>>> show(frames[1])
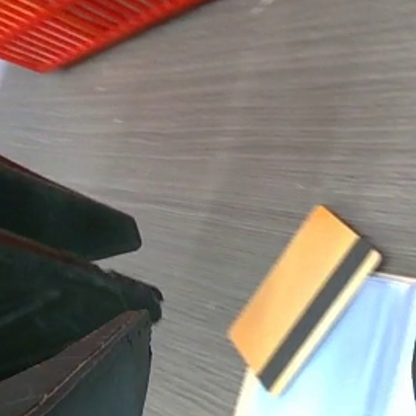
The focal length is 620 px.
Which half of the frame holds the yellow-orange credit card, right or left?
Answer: right
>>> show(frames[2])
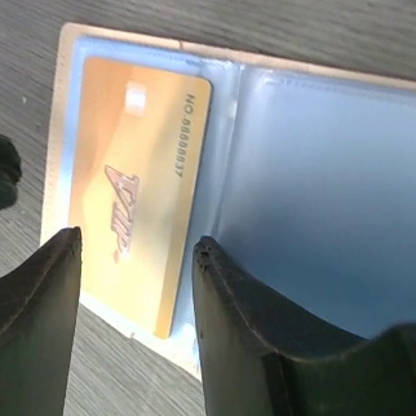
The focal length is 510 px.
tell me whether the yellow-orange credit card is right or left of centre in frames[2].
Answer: left
